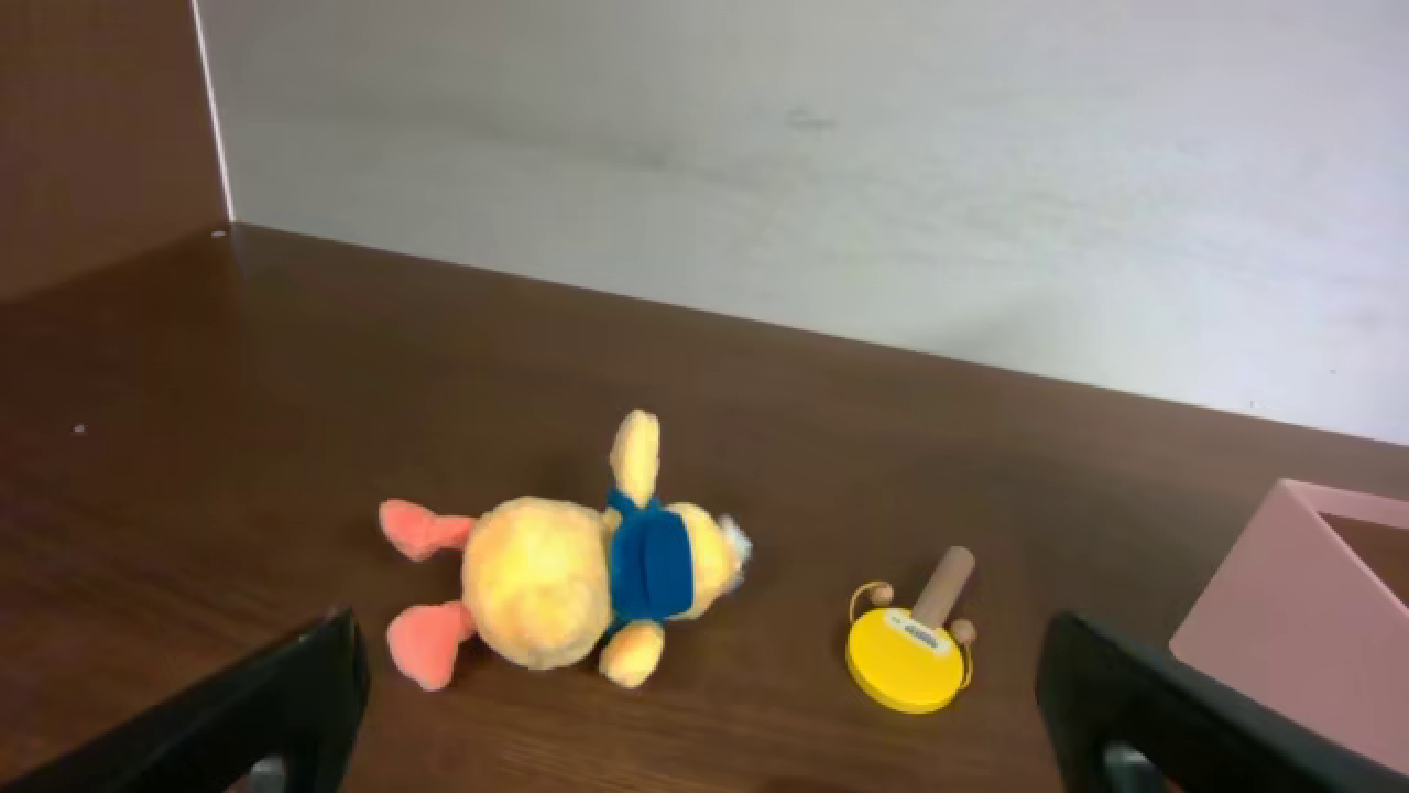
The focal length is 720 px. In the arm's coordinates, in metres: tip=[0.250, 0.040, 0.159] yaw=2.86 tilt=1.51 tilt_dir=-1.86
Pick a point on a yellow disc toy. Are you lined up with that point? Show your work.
Yellow disc toy: at (908, 661)
Going straight down, the gripper lands: below the image
Error right in the image ≈ 0.112 m
Error up in the image ≈ 0.148 m
Image right, in the arm's axes = (cos(yaw), sin(yaw)) = (cos(2.86), sin(2.86)) = (-0.961, 0.278)
Image up, in the arm's axes = (-sin(yaw), cos(yaw)) = (-0.278, -0.961)
Move = error right · image right + error up · image up = 0.112 · (-0.961, 0.278) + 0.148 · (-0.278, -0.961) = (-0.149, -0.111) m
New position = tip + move = (0.250, 0.040) + (-0.149, -0.111) = (0.101, -0.071) m
Distance to move = √((-0.149)² + (-0.111)²) = 0.186 m
Lined up (within 0.02 m)? 0.186 ≥ 0.02, so no
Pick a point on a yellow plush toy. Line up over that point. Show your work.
Yellow plush toy: at (580, 573)
Going straight down, the gripper lands: below the image
Error right in the image ≈ -0.030 m
Error up in the image ≈ 0.137 m
Image right, in the arm's axes = (cos(yaw), sin(yaw)) = (cos(2.86), sin(2.86)) = (-0.961, 0.278)
Image up, in the arm's axes = (-sin(yaw), cos(yaw)) = (-0.278, -0.961)
Move = error right · image right + error up · image up = -0.030 · (-0.961, 0.278) + 0.137 · (-0.278, -0.961) = (-0.009, -0.140) m
New position = tip + move = (0.250, 0.040) + (-0.009, -0.140) = (0.241, -0.100) m
Distance to move = √((-0.009)² + (-0.140)²) = 0.140 m
Lined up to begin with (within 0.02 m)? 0.140 ≥ 0.02, so no
